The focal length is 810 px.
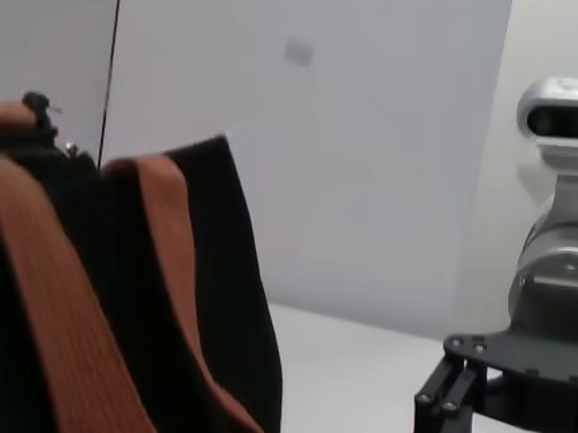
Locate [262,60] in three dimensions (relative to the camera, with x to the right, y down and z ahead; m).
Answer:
(-0.028, -0.165, 0.873)

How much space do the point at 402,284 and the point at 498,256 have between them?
3.352 feet

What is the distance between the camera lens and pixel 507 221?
1.82m

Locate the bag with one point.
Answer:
[197,306]

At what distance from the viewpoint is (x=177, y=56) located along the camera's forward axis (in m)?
0.89

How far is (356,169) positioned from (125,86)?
0.880 ft

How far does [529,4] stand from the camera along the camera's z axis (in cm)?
176.6

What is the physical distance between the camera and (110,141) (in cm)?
91.8

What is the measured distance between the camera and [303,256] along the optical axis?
0.89m

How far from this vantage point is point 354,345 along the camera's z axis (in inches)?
31.24

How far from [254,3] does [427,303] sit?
36.7 centimetres

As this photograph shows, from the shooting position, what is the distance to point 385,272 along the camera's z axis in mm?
873

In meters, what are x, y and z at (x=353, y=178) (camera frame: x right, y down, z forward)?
(0.069, -0.040, 0.868)

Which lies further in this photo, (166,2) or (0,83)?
(166,2)

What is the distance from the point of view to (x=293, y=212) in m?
0.88

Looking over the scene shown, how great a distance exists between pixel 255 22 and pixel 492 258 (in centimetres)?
112.7

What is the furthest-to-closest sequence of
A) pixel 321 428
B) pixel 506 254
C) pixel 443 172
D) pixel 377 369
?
1. pixel 506 254
2. pixel 443 172
3. pixel 377 369
4. pixel 321 428

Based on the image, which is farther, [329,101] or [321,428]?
[329,101]
